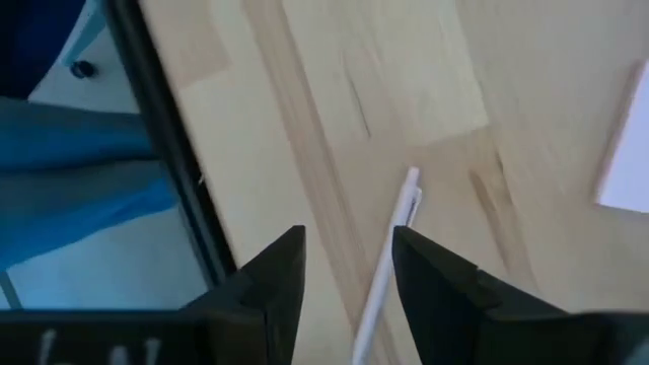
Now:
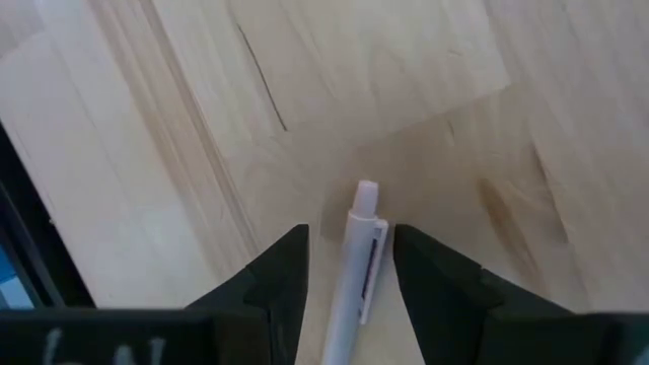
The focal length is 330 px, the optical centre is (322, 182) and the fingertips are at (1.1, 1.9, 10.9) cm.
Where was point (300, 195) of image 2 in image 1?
[374, 171]
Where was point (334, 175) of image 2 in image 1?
[394, 161]
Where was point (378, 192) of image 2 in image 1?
[419, 173]
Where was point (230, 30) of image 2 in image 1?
[345, 81]
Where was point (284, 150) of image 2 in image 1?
[368, 147]
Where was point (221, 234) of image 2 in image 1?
[324, 193]
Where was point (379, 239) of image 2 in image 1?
[416, 198]
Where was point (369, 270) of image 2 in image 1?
[409, 218]
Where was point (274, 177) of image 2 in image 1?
[360, 161]
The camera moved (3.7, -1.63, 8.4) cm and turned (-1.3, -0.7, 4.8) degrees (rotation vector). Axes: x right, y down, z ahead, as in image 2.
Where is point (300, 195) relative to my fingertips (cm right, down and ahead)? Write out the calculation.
Same point in image 1: (374, 171)
Lens distortion: small
Without the rotation = (374, 171) rotated by (1.3, 0.7, -4.8) degrees = (377, 159)
Parallax in x = 377 - 300 = 77 px
Pixels from centre = 377 - 322 = 55 px
Depth = (focal length · move right - pixels from centre · move ahead) / parallax = (330 · 3.7 - 55 · 8.4) / 77 = (1221 - 462) / 77 = 759 / 77 = 9.9 cm
Right of the camera = (x - centre x) · depth / focal length = (300 - 322) · 9.9 / 330 = -0.7 cm
Down from the camera = (y - centre y) · depth / focal length = (195 - 182) · 9.9 / 330 = 0.4 cm
From the fingertips = (right, down, depth) - fingertips = (-0.7, 0.4, 9.9) - (1.1, 1.9, 10.9) = (-1.8, -1.5, -1.0) cm
Between the fingers? maybe
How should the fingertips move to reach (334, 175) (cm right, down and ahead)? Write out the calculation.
Same point in image 1: (394, 161)
Lens distortion: small
Without the rotation = (394, 161) rotated by (1.3, 0.7, -4.8) degrees = (396, 147)
Parallax in x = 396 - 334 = 62 px
Pixels from centre = 396 - 322 = 74 px
Depth = (focal length · move right - pixels from centre · move ahead) / parallax = (330 · 3.7 - 74 · 8.4) / 62 = (1221 - 621.6) / 62 = 599.4 / 62 = 9.7 cm
Right of the camera = (x - centre x) · depth / focal length = (334 - 322) · 9.7 / 330 = 0.4 cm
Down from the camera = (y - centre y) · depth / focal length = (175 - 182) · 9.7 / 330 = -0.2 cm
From the fingertips = (right, down, depth) - fingertips = (0.4, -0.2, 9.7) - (1.1, 1.9, 10.9) = (-0.7, -2.1, -1.2) cm
Between the fingers? no
